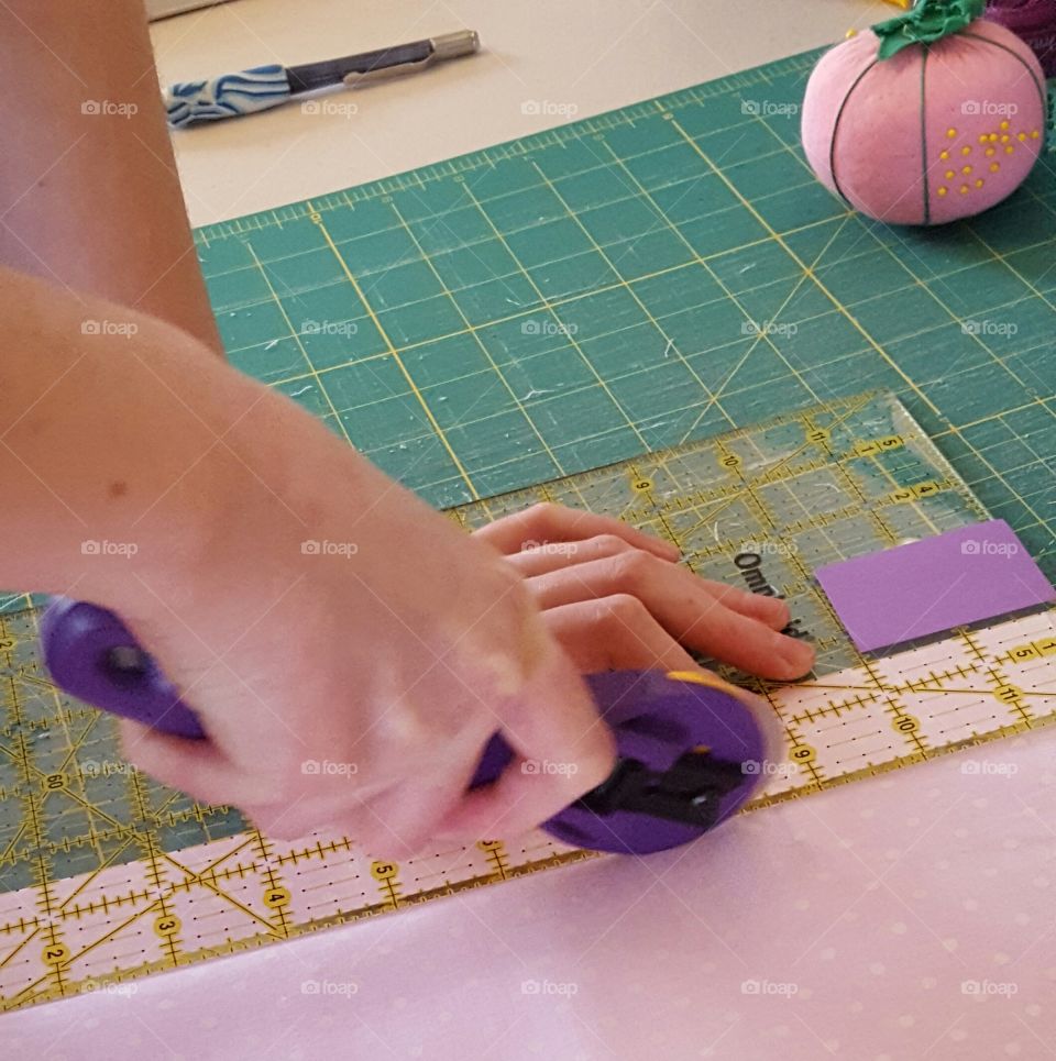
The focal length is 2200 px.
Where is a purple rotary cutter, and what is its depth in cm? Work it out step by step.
Location: (640, 708)
Endpoints: (46, 659), (761, 780)
Apparent size = sqrt((761 - 46)^2 + (780 - 659)^2) = 725 px
Physical size: about 16.4 cm
Distance from the camera = focal length * physical size / apparent size = 2200 * 16.4 / 725 = 49.8 cm
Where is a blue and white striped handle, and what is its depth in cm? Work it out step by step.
Location: (227, 96)
Endpoints: (165, 109), (288, 81)
Apparent size = sqrt((288 - 165)^2 + (109 - 81)^2) = 126 px
Physical size: about 4.3 cm
Distance from the camera = focal length * physical size / apparent size = 2200 * 4.3 / 126 = 75.1 cm
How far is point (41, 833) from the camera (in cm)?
53.5
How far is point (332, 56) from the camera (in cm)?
77.8
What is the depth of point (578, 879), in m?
0.514
